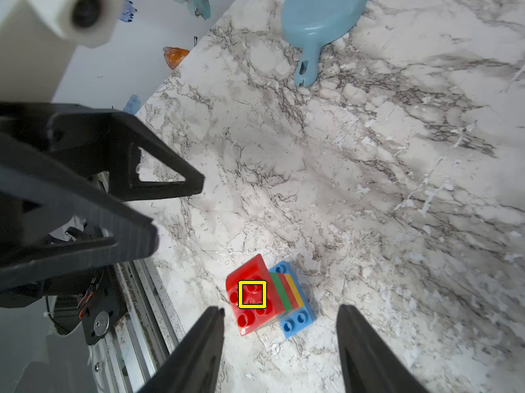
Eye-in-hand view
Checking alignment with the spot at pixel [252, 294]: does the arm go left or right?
left
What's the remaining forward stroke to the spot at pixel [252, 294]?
5.5 cm
